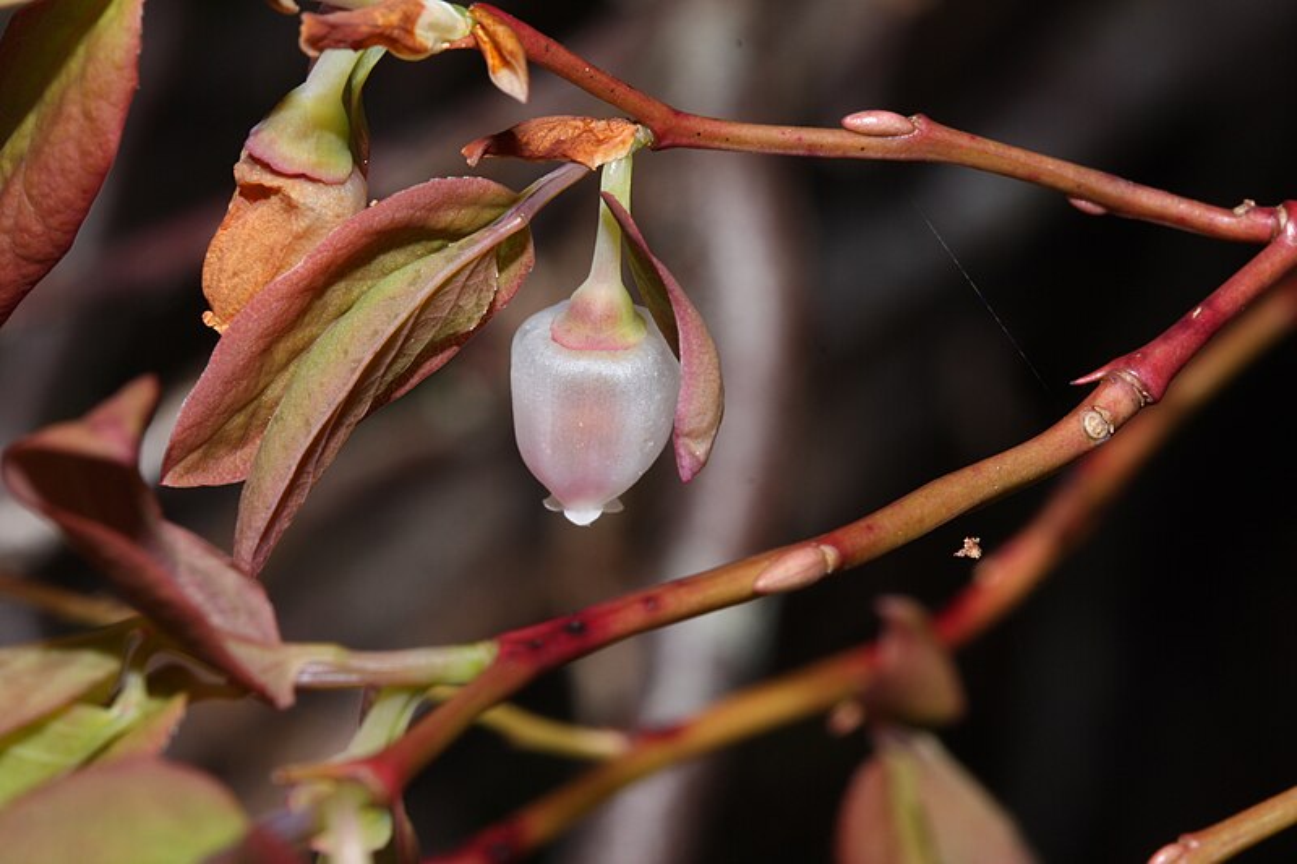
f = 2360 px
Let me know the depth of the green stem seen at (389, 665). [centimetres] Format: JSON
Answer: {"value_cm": 6.7}
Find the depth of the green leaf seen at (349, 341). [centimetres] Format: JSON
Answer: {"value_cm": 6.7}
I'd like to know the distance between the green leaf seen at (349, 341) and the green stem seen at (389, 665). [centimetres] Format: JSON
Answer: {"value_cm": 0.9}
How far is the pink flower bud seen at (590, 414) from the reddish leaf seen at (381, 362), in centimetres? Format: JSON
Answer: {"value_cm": 0.6}
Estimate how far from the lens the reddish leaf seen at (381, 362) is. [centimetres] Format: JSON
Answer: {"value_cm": 6.9}
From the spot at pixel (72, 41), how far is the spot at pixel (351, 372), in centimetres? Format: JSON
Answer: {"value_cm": 1.2}
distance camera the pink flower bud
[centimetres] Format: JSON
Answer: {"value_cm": 7.1}
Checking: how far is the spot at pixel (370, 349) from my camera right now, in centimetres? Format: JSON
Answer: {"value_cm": 6.7}
